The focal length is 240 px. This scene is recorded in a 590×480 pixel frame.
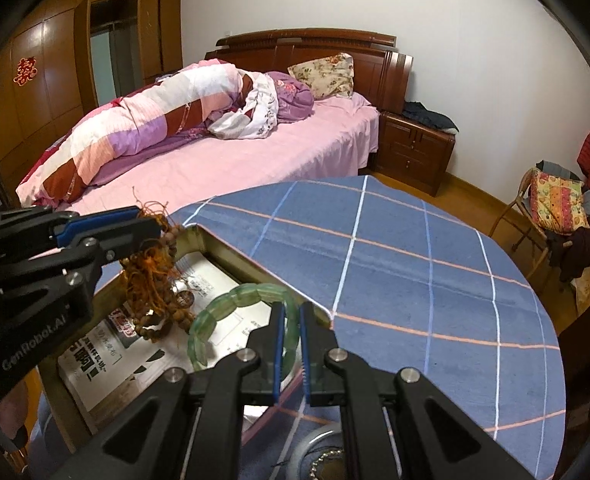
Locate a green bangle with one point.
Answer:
(235, 306)

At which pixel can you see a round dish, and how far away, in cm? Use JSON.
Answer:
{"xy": [319, 444], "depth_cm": 11.3}

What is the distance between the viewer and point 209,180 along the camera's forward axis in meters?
0.613

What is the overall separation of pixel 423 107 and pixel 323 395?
6.414ft

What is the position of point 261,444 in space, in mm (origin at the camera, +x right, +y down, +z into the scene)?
(-22, 136, 112)

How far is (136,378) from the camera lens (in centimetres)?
12.7

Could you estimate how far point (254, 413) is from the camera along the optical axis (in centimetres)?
12.4

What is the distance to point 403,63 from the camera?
1.145 meters

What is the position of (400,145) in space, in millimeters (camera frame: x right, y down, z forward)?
(713, -642, 1388)

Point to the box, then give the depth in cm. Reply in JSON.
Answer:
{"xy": [227, 252], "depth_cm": 18.6}

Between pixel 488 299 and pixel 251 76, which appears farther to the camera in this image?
pixel 251 76

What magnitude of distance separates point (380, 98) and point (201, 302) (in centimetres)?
172.1

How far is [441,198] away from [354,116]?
86.1 cm

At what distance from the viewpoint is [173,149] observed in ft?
2.554

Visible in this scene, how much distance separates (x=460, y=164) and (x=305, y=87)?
140.5 cm

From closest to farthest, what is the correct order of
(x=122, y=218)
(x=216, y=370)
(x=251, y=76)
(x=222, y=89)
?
1. (x=216, y=370)
2. (x=122, y=218)
3. (x=222, y=89)
4. (x=251, y=76)

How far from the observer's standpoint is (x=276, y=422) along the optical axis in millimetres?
125

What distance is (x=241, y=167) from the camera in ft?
2.187

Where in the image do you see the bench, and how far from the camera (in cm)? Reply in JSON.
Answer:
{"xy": [431, 287], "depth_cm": 20.5}

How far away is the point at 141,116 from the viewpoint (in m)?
0.628

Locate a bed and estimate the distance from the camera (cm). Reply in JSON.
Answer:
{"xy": [227, 168], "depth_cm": 66.4}

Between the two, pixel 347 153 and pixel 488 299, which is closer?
pixel 488 299
